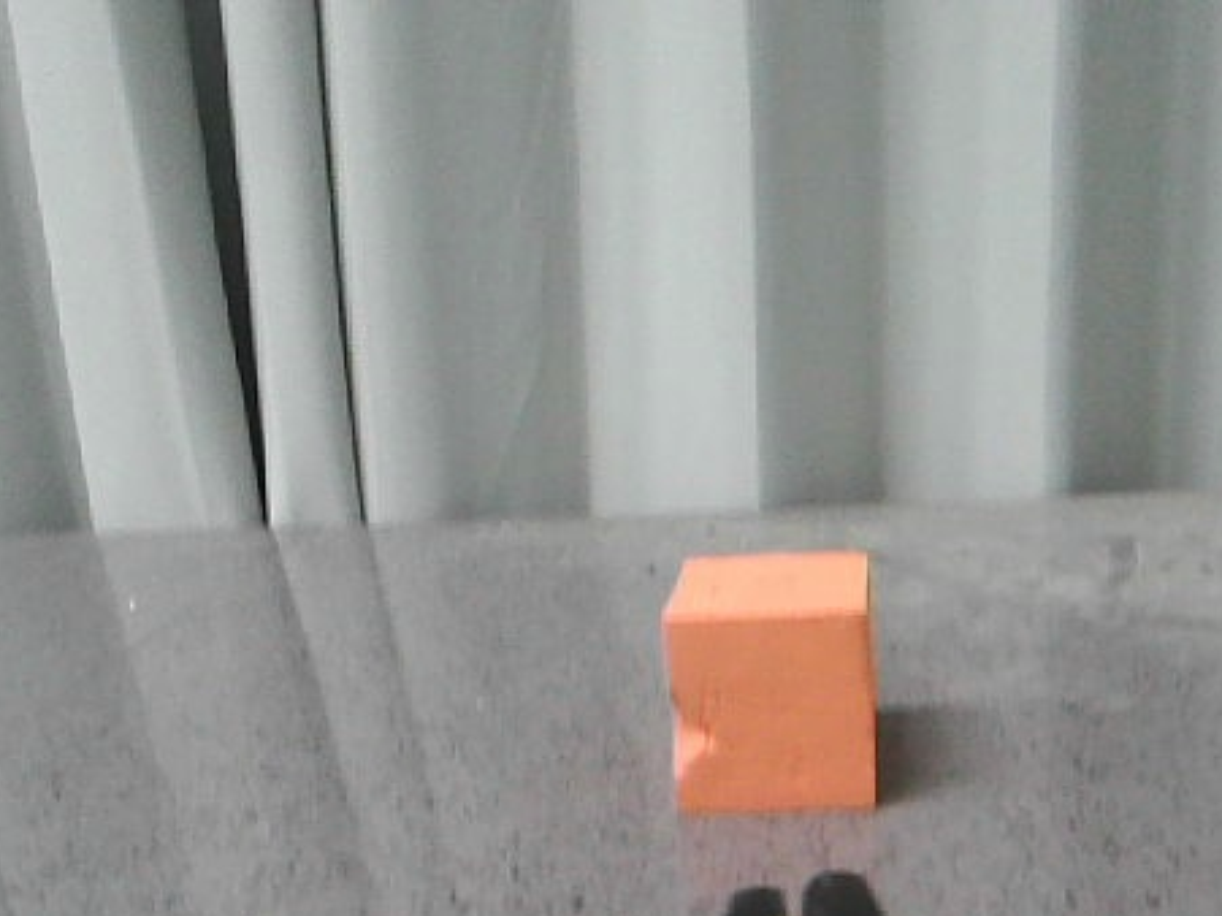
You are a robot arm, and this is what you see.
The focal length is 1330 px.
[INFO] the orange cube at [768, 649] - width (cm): 6
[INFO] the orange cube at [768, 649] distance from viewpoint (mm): 377
